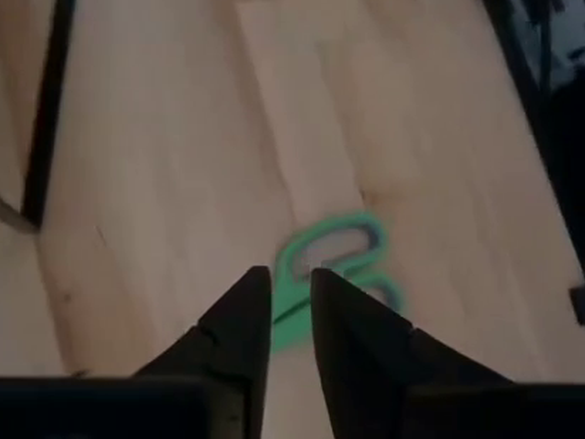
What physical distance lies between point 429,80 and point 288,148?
4.72 inches

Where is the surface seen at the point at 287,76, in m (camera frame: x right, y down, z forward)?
(-0.004, -0.089, 0.284)

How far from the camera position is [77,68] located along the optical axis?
24.0 cm

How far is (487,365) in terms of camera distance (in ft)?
0.952

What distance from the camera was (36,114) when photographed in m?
0.229

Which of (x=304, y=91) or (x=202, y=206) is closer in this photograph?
(x=202, y=206)

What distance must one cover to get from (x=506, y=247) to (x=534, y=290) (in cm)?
3.4

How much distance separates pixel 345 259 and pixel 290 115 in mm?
92

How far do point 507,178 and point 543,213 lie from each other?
0.036 meters

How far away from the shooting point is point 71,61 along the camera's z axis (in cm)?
24.0

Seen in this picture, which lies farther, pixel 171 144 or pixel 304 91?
pixel 304 91

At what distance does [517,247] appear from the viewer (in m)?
0.318

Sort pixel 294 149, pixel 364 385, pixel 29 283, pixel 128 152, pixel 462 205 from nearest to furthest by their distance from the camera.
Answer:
1. pixel 364 385
2. pixel 29 283
3. pixel 128 152
4. pixel 294 149
5. pixel 462 205

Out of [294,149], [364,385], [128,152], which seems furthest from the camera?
[294,149]

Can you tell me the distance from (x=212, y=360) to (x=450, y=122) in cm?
29.6

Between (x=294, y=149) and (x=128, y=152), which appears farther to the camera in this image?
(x=294, y=149)

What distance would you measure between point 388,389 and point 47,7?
0.886 ft

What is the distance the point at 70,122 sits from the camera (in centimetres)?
23.3

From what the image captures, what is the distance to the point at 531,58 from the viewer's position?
0.353 metres

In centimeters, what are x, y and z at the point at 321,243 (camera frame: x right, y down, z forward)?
(1.6, 1.4, 26.8)

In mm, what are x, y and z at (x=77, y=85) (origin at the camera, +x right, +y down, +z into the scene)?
(-117, -72, 239)

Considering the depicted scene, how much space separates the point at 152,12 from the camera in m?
0.261

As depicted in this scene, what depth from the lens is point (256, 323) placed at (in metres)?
0.075
